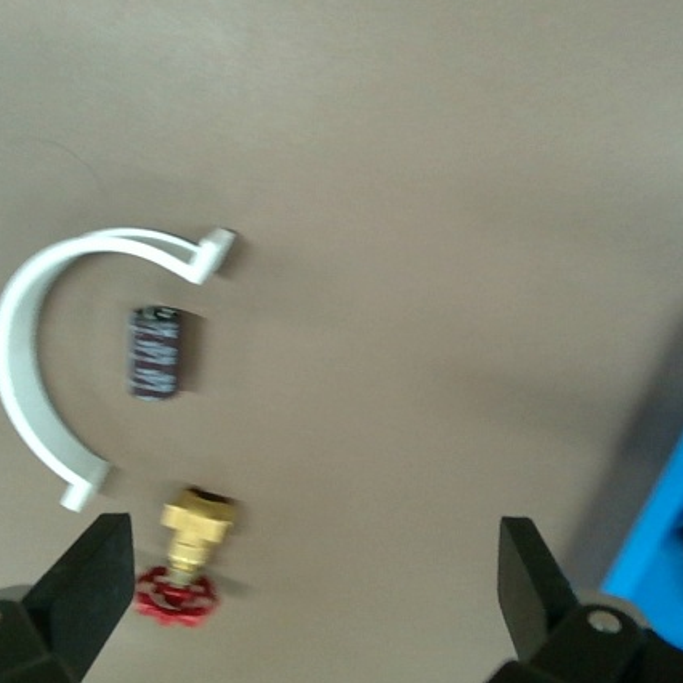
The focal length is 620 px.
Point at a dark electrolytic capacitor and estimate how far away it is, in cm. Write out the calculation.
Location: (154, 324)
Edge pixels: (154, 307), (154, 400)
Apparent size = 400 - 307 = 93 px
Physical size ≈ 5.1 cm
Distance = focal length · physical size / apparent size = 620 · 5.1 / 93 = 34.0 cm
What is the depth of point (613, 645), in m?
0.10
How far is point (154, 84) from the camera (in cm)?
31.6
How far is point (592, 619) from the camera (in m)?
0.10
